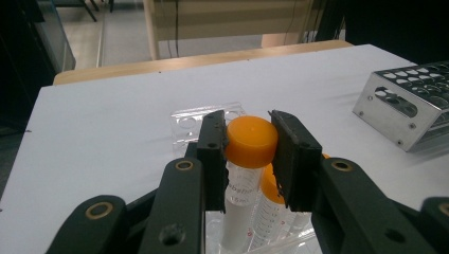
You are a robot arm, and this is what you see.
Looking at the orange cap at x=251, y=131, how wide is it (cm)? Digits only.

2

